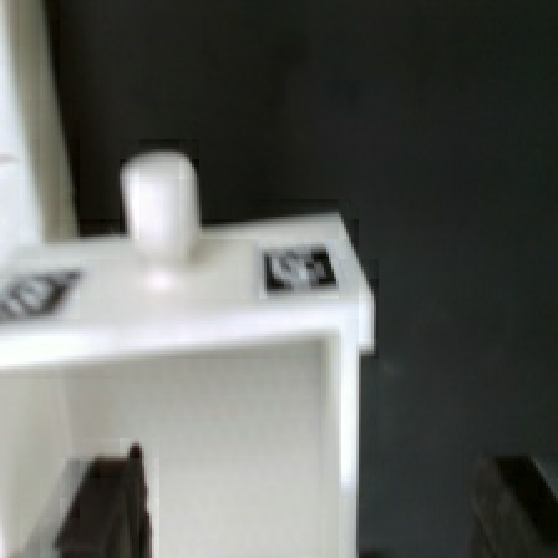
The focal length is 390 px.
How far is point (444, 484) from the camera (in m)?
0.229
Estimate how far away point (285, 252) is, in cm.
11.9
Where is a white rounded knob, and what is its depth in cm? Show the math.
Position in the image: (160, 188)
Endpoints: (126, 211), (198, 205)
Apparent size = sqrt((198 - 126)^2 + (211 - 205)^2) = 72 px
Real size: about 1.9 cm
Depth = focal length * real size / apparent size = 390 * 1.9 / 72 = 10.3 cm
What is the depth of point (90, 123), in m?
0.175
